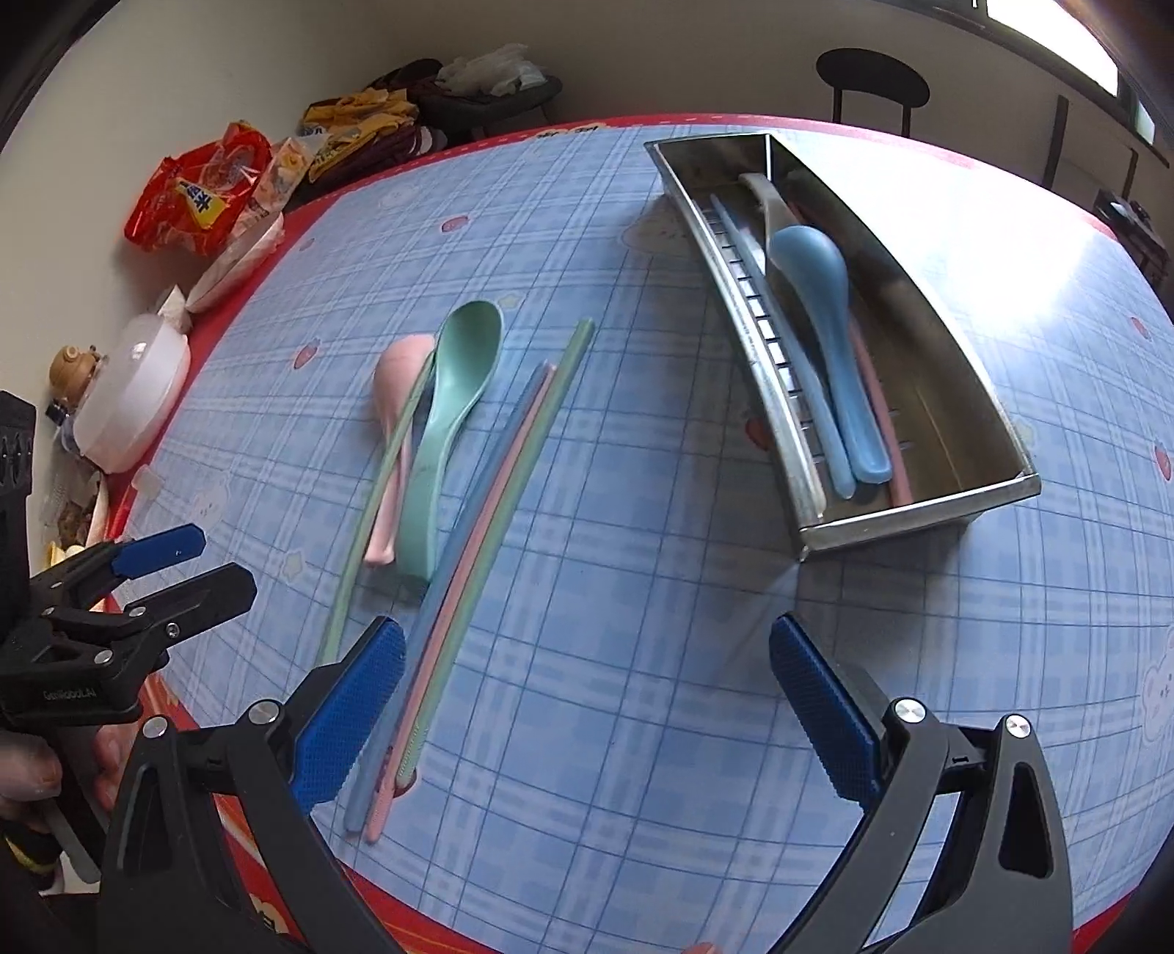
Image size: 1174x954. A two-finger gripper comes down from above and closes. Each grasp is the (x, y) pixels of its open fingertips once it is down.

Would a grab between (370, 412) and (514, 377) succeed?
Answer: Yes

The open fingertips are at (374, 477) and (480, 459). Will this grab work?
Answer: Yes

